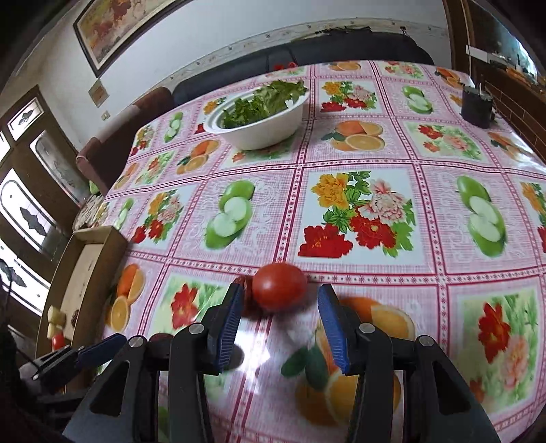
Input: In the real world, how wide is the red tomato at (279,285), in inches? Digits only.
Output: 1.3
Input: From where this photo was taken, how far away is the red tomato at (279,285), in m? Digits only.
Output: 0.123
